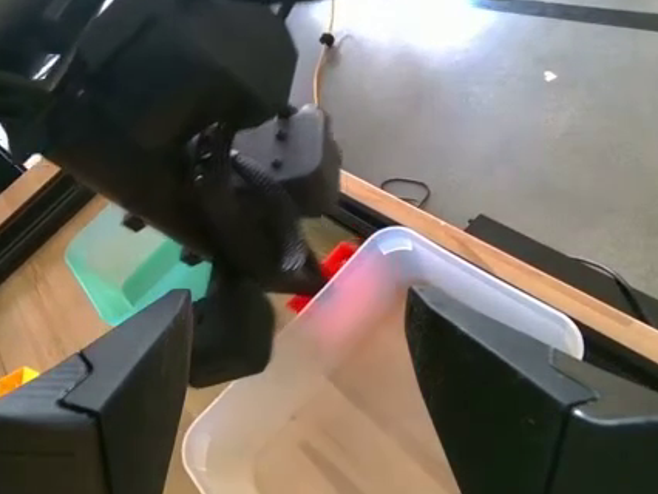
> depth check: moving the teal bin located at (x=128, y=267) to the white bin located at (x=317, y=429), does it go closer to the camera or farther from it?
closer
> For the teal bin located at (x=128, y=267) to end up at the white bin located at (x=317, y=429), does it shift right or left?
right
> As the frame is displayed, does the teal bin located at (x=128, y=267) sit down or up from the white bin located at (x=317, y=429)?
up
